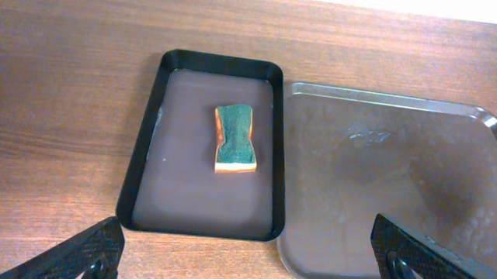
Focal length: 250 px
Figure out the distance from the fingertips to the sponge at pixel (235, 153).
Approximately 23.5 centimeters.
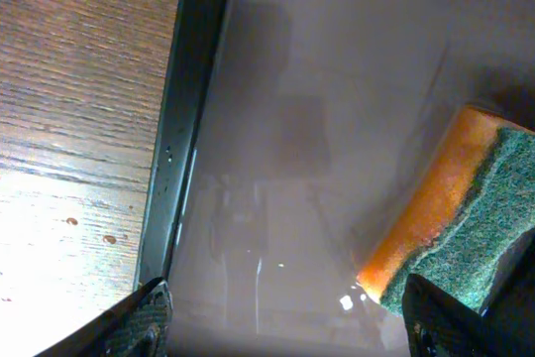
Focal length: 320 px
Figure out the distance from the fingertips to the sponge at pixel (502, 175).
Approximately 9.2 centimeters.
